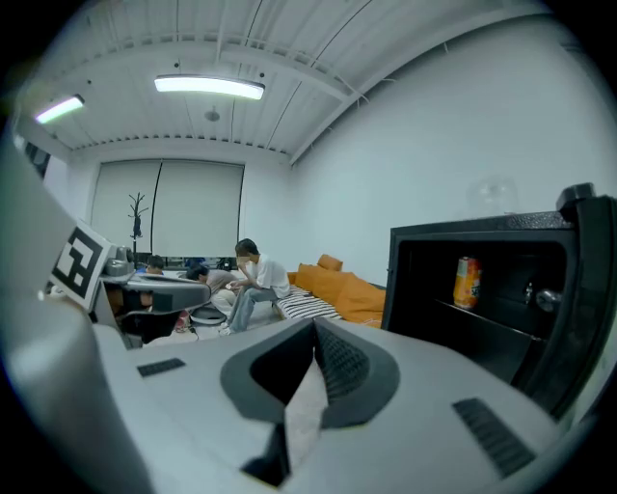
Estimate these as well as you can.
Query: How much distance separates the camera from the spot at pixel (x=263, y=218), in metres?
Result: Looks like 2.696 metres.
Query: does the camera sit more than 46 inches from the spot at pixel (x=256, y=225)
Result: yep
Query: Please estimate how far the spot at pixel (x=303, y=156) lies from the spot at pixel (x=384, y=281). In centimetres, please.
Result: Looks like 262.1 centimetres.
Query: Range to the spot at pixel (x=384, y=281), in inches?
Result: The depth is 43.8 inches.
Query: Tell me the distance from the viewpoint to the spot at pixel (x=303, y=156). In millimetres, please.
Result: Looks like 2560 millimetres.
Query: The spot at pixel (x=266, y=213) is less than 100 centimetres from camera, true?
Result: nope
